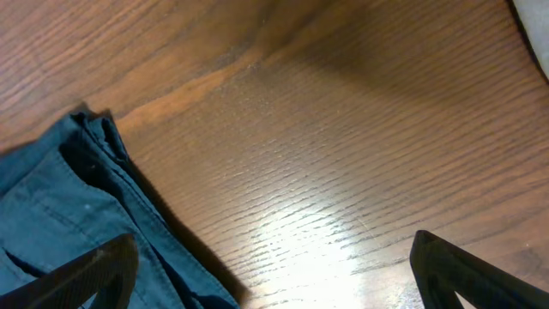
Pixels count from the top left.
How big is the gap between the gripper tips and the blue fabric @ (75, 202)? Report lengths in m.
Answer: 0.227
